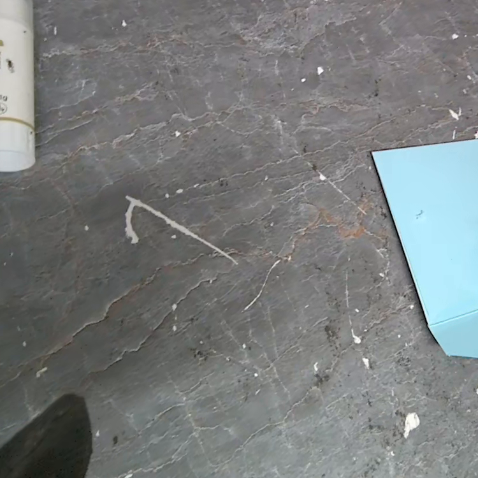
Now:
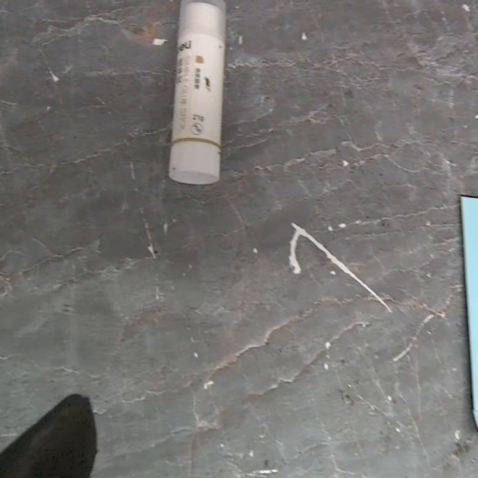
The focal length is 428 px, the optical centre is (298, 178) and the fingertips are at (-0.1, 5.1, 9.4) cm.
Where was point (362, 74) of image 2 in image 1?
[187, 52]
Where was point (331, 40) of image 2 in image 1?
[152, 25]
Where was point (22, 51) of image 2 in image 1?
out of view
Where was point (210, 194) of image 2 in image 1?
[30, 179]
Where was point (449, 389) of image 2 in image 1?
[303, 326]
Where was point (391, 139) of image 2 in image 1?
[222, 107]
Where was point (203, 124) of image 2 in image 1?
[7, 103]
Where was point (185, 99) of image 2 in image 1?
out of view
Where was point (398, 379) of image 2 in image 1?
[251, 326]
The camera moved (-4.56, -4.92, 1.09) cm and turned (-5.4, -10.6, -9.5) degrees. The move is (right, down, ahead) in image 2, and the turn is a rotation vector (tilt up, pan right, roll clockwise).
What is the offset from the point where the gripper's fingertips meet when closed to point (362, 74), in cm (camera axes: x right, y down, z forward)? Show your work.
Same point in image 1: (187, 52)
Lens distortion: small
Without the rotation = (187, 52) rotated by (5.4, 10.6, 9.5) degrees = (291, 0)
Shift in y = 0 - 74 = -74 px
Pixels from centre = 0 - 178 = -178 px
Depth = (focal length · move down - pixels from centre · move ahead) / shift = (428 · (-4.92) - (-178) · 1.09) / (-74) = (-2105.76 - (-194.02)) / (-74) = -1911.74 / (-74) = 25.8 cm
Right of the camera ≈ 3.9 cm
Down from the camera ≈ -5.9 cm
From the fingertips = (right, down, depth) - fingertips = (3.9, -5.9, 25.8) - (-0.1, 5.1, 9.4) = (4.0, -11.0, 16.4) cm
Would the fingertips close on that exact spot? no
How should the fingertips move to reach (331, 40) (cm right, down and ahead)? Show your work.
Same point in image 1: (152, 25)
Lens distortion: small
Without the rotation = (152, 25) rotated by (5.4, 10.6, 9.5) degrees = (262, -31)
Shift in y = -31 - 40 = -71 px
Pixels from centre = -31 - 178 = -209 px
Depth = (focal length · move down - pixels from centre · move ahead) / shift = (428 · (-4.92) - (-209) · 1.09) / (-71) = (-2105.76 - (-227.81)) / (-71) = -1877.95 / (-71) = 26.4 cm
Right of the camera ≈ 2.0 cm
Down from the camera ≈ -8.0 cm
From the fingertips = (right, down, depth) - fingertips = (2.0, -8.0, 26.4) - (-0.1, 5.1, 9.4) = (2.1, -13.1, 17.0) cm
Would the fingertips close on that exact spot? no
